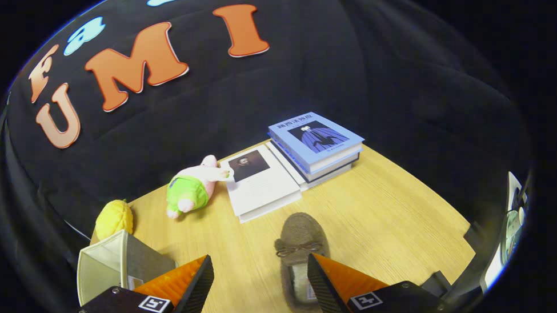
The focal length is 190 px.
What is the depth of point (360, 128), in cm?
85.2
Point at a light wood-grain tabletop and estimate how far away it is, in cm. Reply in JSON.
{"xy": [392, 208], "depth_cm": 32.6}
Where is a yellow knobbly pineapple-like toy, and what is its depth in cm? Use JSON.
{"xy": [114, 218], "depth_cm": 44.2}
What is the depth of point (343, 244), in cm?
30.6
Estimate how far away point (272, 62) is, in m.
0.576
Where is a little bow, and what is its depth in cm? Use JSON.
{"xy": [289, 251], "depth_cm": 26.1}
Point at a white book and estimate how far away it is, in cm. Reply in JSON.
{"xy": [260, 188], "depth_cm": 45.5}
